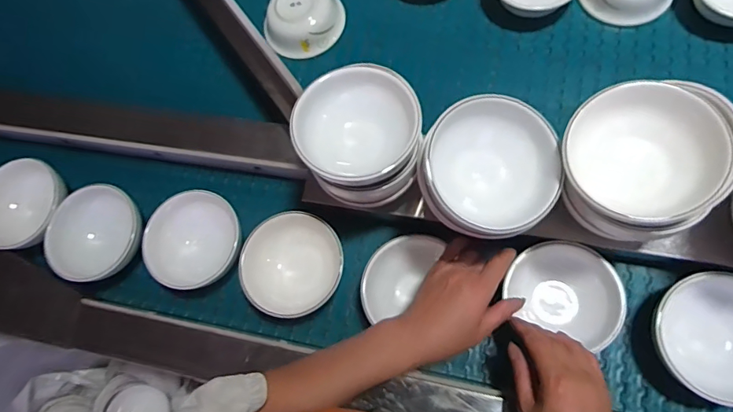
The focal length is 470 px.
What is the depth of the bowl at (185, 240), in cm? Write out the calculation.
Edges: (191, 189), (191, 289)
Actual size: about 12.1 cm
Apparent size = 289 - 189 = 100 px
Depth = focal length * actual size / apparent size = 470 * 12.1 / 100 = 56.9 cm
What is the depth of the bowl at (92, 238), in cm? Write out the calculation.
Edges: (44, 233), (141, 233)
Actual size: about 11.9 cm
Apparent size = 141 - 44 = 97 px
Depth = focal length * actual size / apparent size = 470 * 11.9 / 97 = 57.7 cm
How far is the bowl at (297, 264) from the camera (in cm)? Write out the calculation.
Edges: (290, 211), (290, 318)
Actual size: about 12.4 cm
Apparent size = 318 - 211 = 107 px
Depth = focal length * actual size / apparent size = 470 * 12.4 / 107 = 54.5 cm
